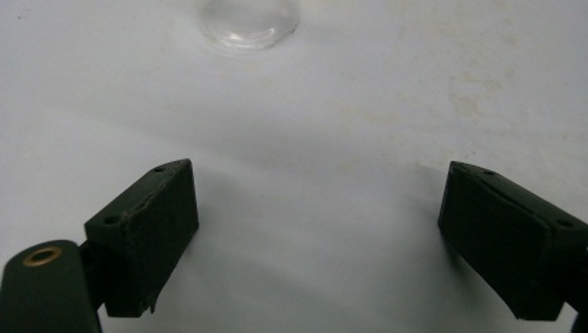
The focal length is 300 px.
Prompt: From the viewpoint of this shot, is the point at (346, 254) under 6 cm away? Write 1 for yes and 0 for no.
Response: 0

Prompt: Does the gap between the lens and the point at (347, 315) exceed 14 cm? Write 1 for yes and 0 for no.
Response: 0

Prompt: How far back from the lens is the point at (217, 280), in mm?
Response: 91 mm.

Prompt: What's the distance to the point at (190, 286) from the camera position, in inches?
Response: 3.5 in.

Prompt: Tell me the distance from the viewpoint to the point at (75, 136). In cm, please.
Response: 11.4 cm.

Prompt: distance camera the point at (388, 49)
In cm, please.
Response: 13.8 cm.

